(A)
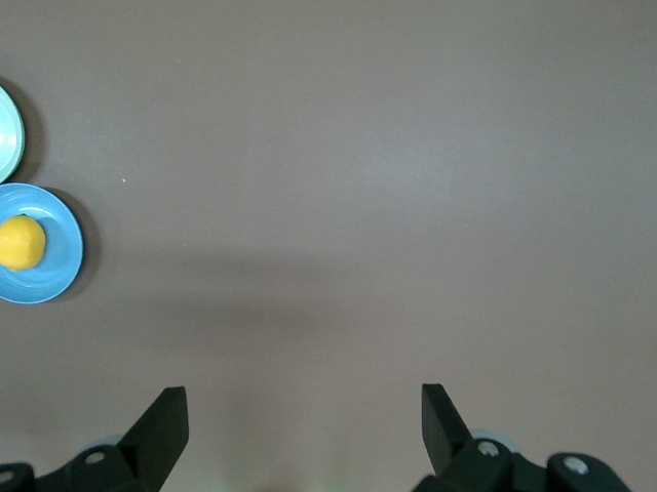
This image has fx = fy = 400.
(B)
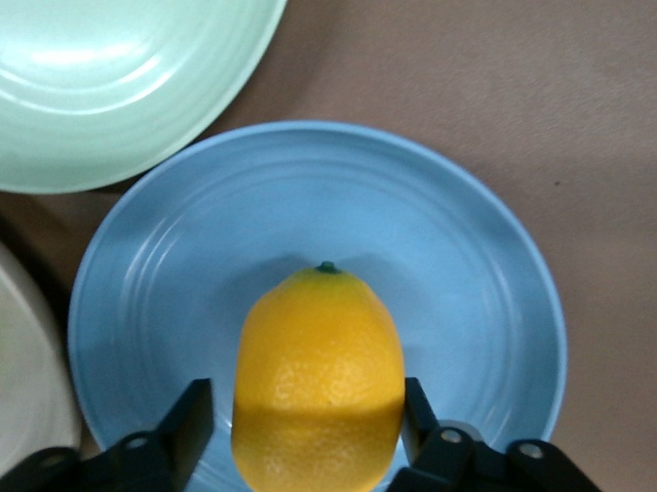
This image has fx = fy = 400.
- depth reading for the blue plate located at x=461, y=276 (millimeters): 161
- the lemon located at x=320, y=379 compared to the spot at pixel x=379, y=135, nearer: lemon located at x=320, y=379
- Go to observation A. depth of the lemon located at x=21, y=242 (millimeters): 613
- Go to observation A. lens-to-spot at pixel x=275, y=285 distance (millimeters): 664
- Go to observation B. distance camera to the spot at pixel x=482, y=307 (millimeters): 163
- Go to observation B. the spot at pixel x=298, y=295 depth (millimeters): 137
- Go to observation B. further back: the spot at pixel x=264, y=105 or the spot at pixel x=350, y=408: spot at pixel x=264, y=105
